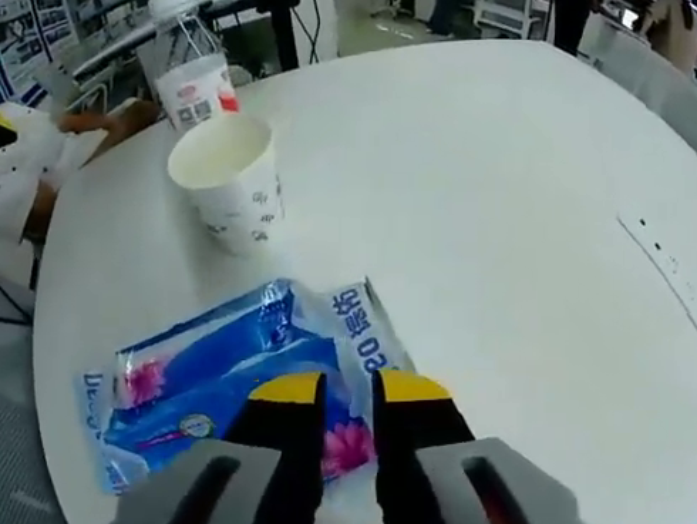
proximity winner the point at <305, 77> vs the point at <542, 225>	the point at <542, 225>
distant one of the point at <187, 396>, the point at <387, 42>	the point at <387, 42>
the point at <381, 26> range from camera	114.8 inches
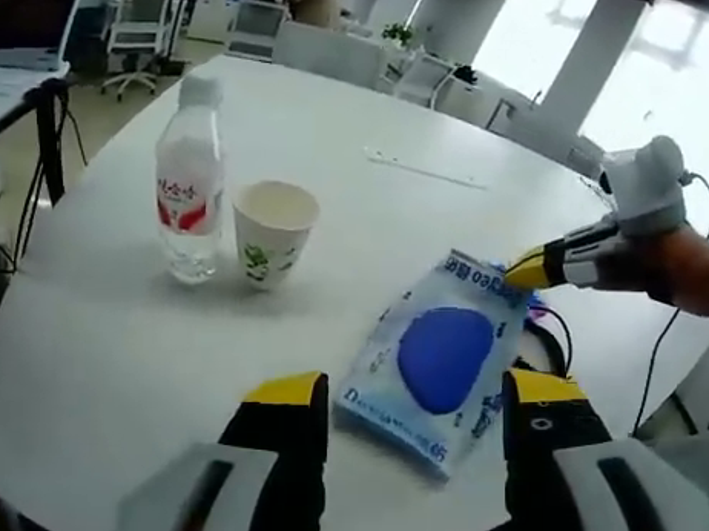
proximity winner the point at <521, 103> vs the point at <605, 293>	the point at <605, 293>
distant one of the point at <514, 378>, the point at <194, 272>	the point at <194, 272>
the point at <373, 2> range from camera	178.9 inches
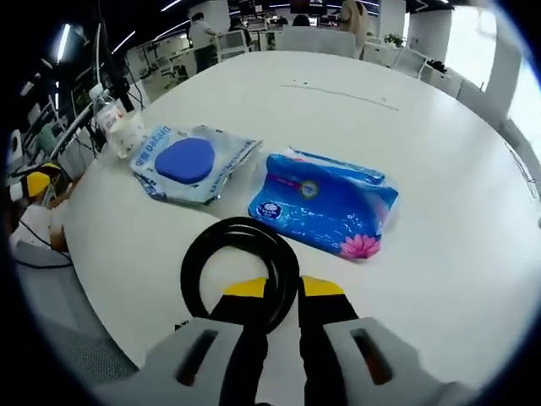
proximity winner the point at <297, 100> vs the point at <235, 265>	the point at <235, 265>
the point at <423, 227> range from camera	6.0 inches
